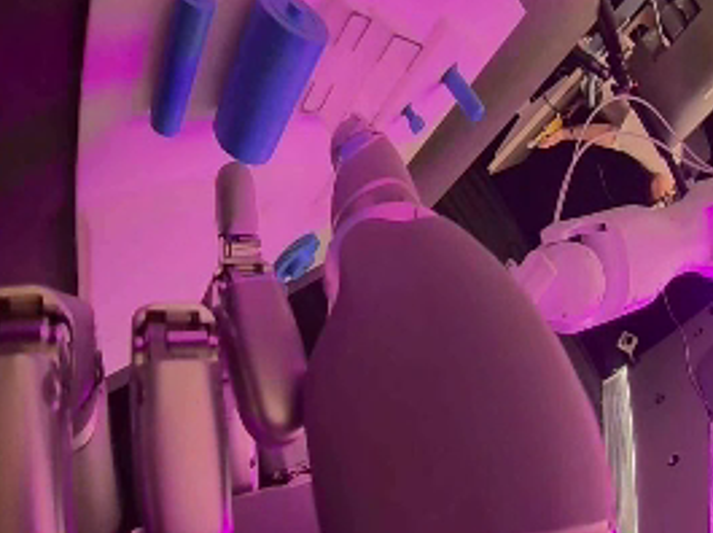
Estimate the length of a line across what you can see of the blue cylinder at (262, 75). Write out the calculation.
Real size ≈ 2.8 cm
Edges: (235, 63), (301, 93)
Apparent size = √((301 − 235)² + (93 − 63)²) = 72 px
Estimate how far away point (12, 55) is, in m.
0.09
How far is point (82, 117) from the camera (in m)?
0.12
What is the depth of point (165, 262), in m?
0.24
